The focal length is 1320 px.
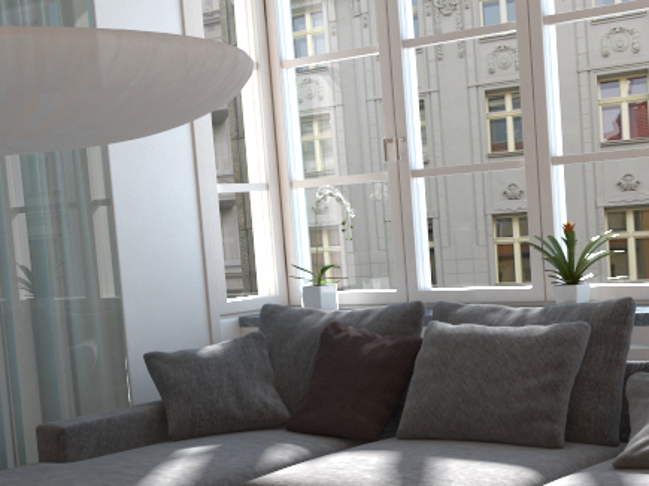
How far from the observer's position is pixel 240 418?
4892 mm

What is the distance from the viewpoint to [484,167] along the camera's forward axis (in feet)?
17.4

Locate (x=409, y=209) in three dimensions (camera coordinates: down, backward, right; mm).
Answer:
(-138, -5538, 357)

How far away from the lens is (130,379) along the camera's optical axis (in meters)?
5.35

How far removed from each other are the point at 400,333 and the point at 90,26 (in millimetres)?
1722

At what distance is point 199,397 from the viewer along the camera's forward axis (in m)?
4.91

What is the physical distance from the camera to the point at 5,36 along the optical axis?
283 centimetres

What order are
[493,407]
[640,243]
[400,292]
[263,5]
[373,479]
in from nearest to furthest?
[373,479], [493,407], [400,292], [263,5], [640,243]

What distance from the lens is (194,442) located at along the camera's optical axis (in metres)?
4.77

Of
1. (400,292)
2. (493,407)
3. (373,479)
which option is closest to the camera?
(373,479)

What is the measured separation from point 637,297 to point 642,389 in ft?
3.19

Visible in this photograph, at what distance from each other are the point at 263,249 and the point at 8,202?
38.2 metres

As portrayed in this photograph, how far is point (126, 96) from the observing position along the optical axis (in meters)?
3.10

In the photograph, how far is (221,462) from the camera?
14.2ft

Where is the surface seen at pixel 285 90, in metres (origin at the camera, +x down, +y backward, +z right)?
(-2.83, -25.11, -0.70)

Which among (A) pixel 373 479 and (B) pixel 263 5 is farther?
(B) pixel 263 5

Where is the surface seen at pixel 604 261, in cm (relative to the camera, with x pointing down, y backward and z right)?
(90, -6391, 1373)

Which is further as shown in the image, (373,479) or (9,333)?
(9,333)

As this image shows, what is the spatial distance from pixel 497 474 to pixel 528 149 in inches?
67.9

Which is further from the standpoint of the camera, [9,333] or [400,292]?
[400,292]

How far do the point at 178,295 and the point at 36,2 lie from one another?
1.28 meters

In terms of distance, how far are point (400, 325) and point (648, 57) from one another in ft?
198

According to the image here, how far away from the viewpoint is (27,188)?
5.04 metres
